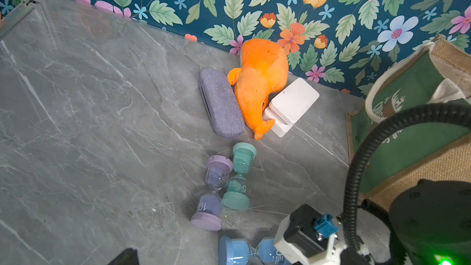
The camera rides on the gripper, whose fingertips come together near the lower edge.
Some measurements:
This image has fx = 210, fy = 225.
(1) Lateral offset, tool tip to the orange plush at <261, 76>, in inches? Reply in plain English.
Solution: The left/right displacement of the orange plush at <261, 76> relative to the tool tip is 1.6 in right.
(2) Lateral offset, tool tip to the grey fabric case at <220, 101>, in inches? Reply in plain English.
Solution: The left/right displacement of the grey fabric case at <220, 101> relative to the tool tip is 1.6 in left.
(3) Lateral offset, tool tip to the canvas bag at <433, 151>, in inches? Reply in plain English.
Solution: The left/right displacement of the canvas bag at <433, 151> relative to the tool tip is 11.8 in right.
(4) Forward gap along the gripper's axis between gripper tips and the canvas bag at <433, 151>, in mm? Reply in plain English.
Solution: Depth-wise, along the approach, the canvas bag at <433, 151> lies in front of the fingers by 217 mm.
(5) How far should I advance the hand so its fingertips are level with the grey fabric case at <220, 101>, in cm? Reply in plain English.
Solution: To be level with the grey fabric case at <220, 101>, the gripper must still advance 31.9 cm.
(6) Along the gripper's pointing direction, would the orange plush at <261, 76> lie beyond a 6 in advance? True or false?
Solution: true
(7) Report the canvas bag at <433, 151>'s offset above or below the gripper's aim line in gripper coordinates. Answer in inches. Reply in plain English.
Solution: The up/down move of the end effector in its own frame that lines it up with the canvas bag at <433, 151> is 2.8 in down.
